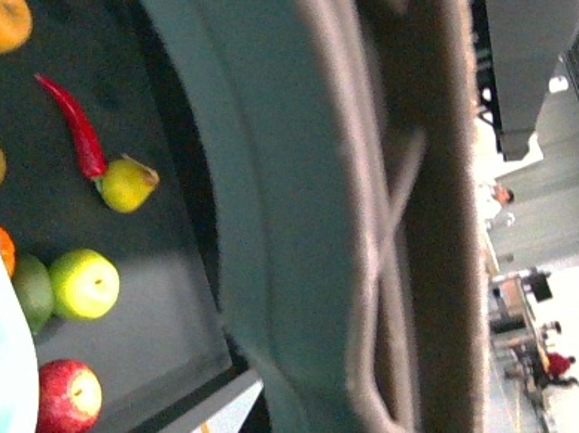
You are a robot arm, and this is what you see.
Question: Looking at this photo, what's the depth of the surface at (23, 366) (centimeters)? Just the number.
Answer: 23.0

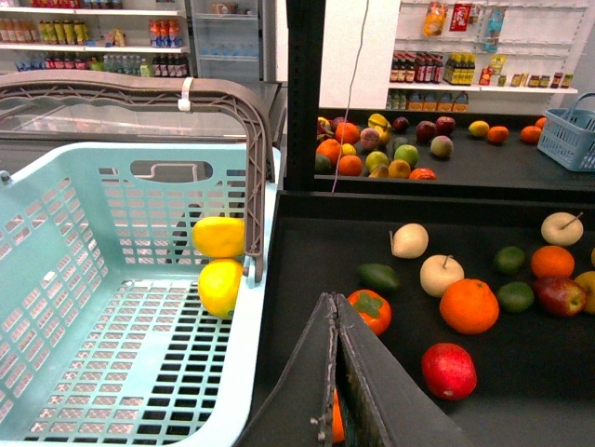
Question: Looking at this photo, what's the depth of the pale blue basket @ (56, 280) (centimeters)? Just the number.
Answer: 41.7

